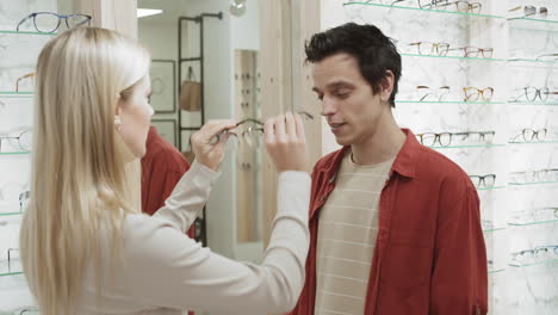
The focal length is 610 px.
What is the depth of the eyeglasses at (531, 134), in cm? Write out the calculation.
Opposite edges: (511, 138), (547, 136)
Actual size ≈ 25.9 cm
Size in the image = √((547 - 511)² + (138 - 136)²) = 36 px
Distance from the camera = focal length × actual size / size in the image = 610 × 25.9 / 36 = 438.9 cm
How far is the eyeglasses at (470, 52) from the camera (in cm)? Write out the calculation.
Opposite edges: (448, 51), (493, 52)
Actual size ≈ 29.1 cm
Size in the image = √((493 - 448)² + (52 - 51)²) = 45 px
Distance from the camera = focal length × actual size / size in the image = 610 × 29.1 / 45 = 394.5 cm
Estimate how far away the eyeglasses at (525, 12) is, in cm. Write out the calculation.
Opposite edges: (507, 12), (548, 10)
Actual size ≈ 28.4 cm
Size in the image = √((548 - 507)² + (12 - 10)²) = 41 px
Distance from the camera = focal length × actual size / size in the image = 610 × 28.4 / 41 = 422.5 cm
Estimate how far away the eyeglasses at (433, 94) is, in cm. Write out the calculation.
Opposite edges: (417, 89), (450, 87)
Actual size ≈ 21.1 cm
Size in the image = √((450 - 417)² + (89 - 87)²) = 33 px
Distance from the camera = focal length × actual size / size in the image = 610 × 21.1 / 33 = 390.0 cm
